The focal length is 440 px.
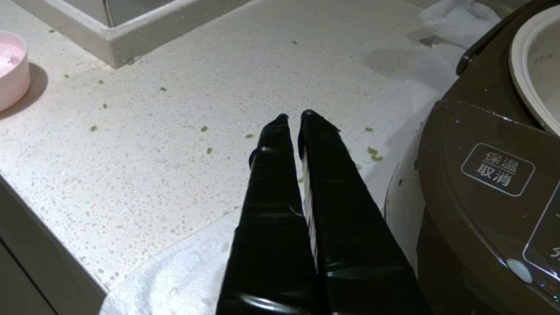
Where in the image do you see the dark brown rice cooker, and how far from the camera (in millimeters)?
(548, 220), 144 millimeters

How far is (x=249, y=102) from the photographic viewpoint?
48.4 centimetres

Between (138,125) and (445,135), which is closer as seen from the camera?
(445,135)

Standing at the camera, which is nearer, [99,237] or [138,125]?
[99,237]

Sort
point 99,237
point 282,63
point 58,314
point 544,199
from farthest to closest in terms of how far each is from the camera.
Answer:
point 58,314
point 282,63
point 99,237
point 544,199

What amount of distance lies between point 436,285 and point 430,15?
0.471 meters

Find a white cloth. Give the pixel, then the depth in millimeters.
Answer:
(170, 301), 316 millimeters

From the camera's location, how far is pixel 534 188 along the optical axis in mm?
153

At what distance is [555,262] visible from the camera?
13.5 centimetres

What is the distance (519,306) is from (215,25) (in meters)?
0.542

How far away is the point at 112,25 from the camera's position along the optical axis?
50.4cm

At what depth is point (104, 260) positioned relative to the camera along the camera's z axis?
1.130ft

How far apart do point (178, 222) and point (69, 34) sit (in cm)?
33.7

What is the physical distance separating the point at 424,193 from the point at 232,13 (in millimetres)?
524

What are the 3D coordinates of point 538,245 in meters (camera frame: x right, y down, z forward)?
(0.082, 0.028, 0.139)

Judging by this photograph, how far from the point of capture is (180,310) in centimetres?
31.2

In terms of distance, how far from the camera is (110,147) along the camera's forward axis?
42.9cm

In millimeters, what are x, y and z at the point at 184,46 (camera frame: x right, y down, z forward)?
(-123, -144, 559)

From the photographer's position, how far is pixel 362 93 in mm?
501
